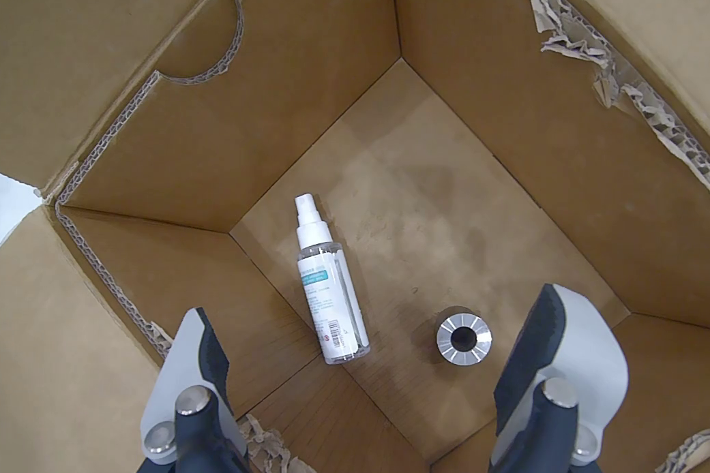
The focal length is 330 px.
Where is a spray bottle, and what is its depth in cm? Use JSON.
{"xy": [328, 286], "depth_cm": 25.8}
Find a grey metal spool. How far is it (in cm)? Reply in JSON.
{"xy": [464, 339], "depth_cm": 24.0}
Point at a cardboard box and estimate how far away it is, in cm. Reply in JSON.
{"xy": [586, 103], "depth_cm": 14.6}
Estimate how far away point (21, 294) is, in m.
0.156
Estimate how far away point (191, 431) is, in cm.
7.2
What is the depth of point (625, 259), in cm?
21.6
